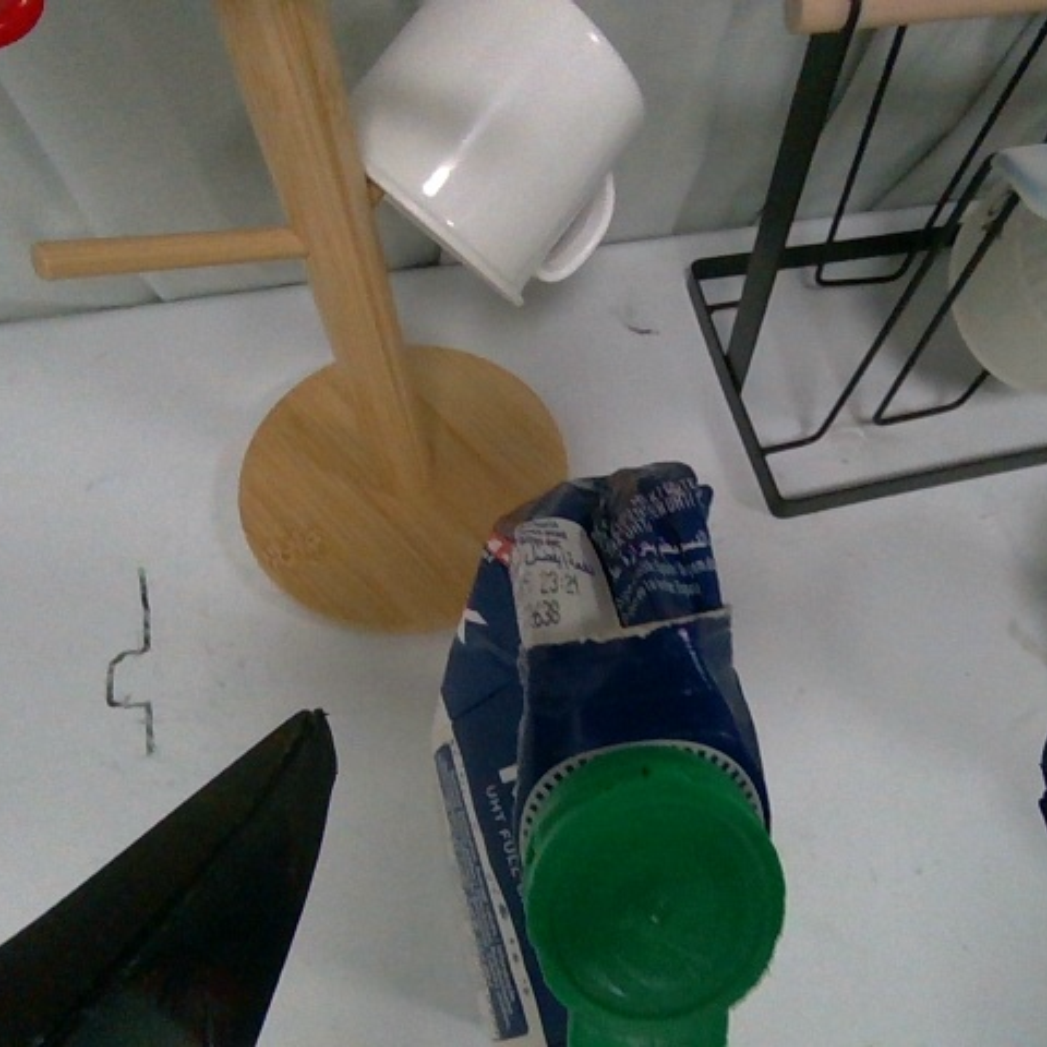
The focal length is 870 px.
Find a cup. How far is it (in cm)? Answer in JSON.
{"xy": [498, 110], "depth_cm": 22.1}
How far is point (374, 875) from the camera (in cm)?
28.6
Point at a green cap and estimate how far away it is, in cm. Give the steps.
Location: (653, 873)
Opposite edges: (524, 896), (784, 896)
Size in the image = 784 - 524 = 260 px
True size ≈ 3.0 cm
Depth = focal length × true size / size in the image = 870 × 3.0 / 260 = 10.0 cm
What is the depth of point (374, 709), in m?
0.311
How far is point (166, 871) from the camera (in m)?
0.072
